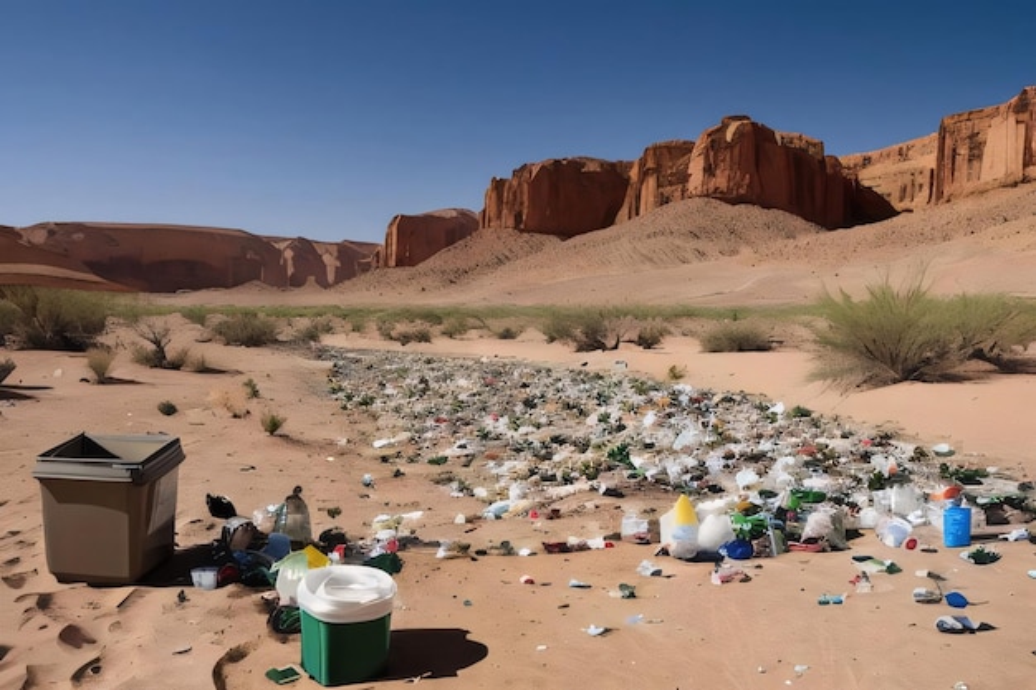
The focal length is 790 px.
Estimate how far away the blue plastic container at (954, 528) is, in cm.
526.2
